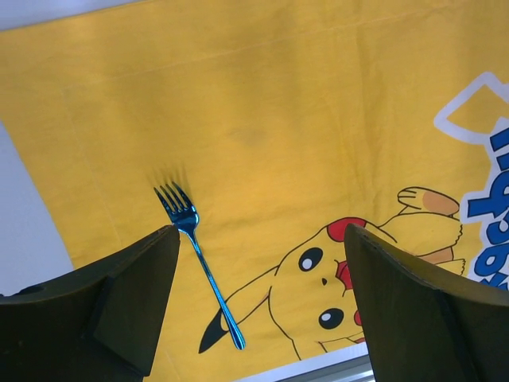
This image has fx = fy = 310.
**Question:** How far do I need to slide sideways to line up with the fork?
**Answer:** Left by 68 mm

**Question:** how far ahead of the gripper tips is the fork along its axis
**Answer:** ~79 mm

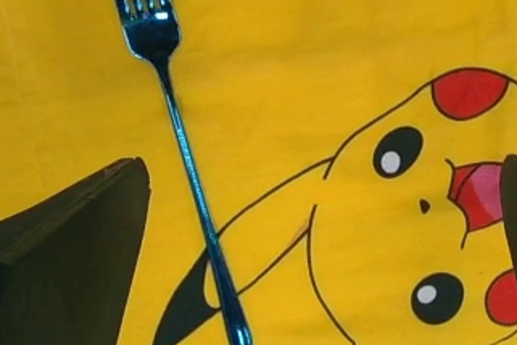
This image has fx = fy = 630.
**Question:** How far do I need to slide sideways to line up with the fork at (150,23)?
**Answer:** Left by 76 mm

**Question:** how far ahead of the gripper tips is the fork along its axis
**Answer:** ~121 mm

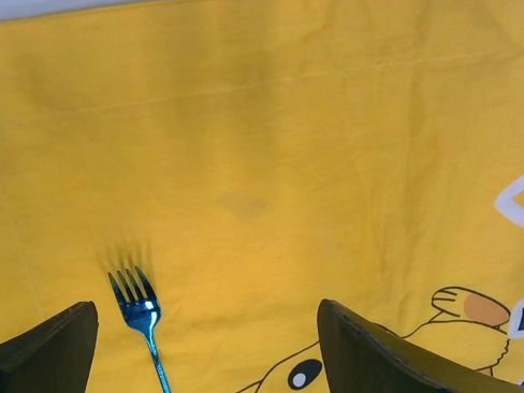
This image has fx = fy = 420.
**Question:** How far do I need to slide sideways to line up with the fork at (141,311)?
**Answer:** Left by 40 mm

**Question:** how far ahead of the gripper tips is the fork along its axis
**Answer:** ~61 mm

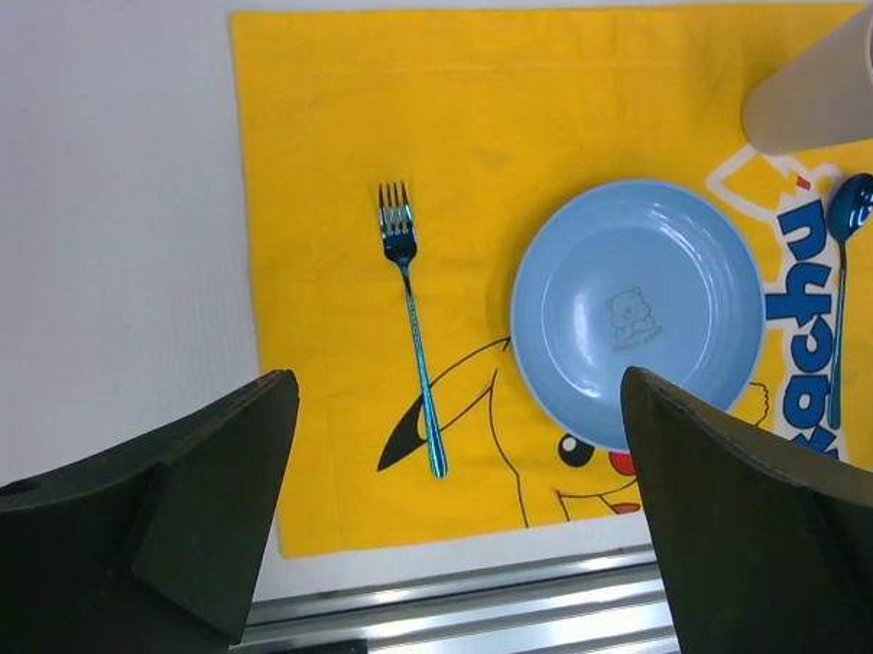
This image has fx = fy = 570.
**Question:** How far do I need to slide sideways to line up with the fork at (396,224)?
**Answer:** Left by 44 mm

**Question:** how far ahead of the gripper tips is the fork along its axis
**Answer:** ~224 mm

